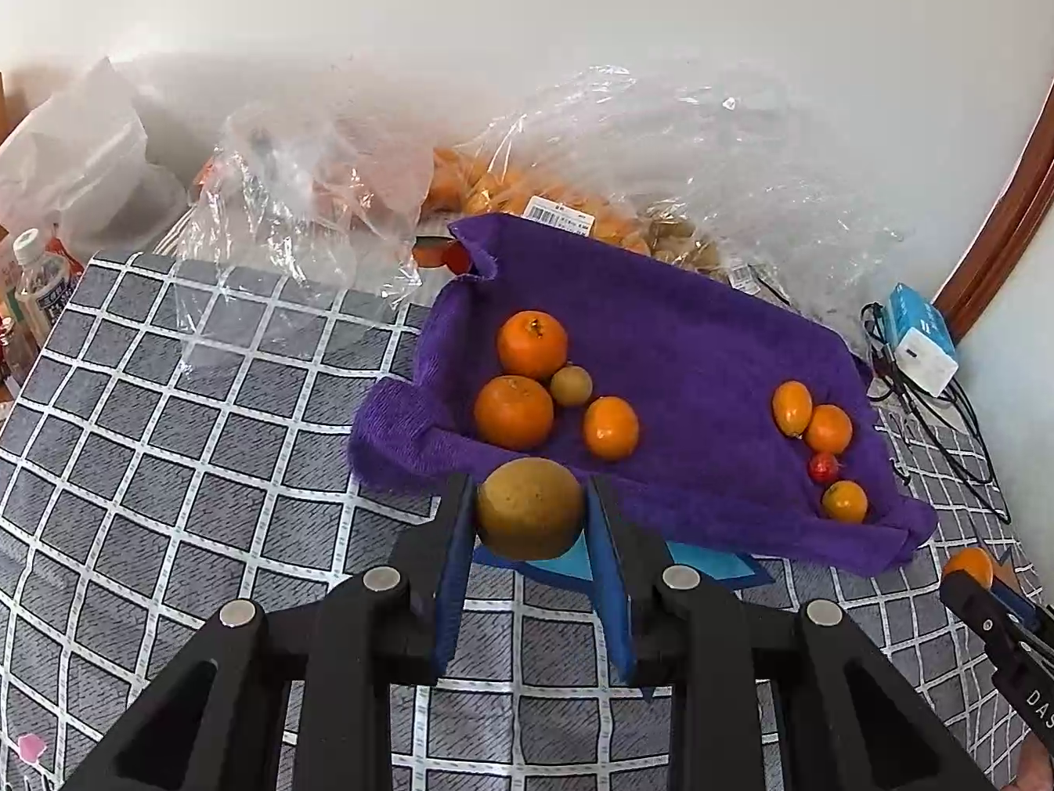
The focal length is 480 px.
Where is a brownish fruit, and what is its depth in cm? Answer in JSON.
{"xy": [529, 507], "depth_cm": 10.5}
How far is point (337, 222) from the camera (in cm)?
29.7
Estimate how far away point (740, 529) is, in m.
0.231
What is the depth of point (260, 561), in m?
0.183
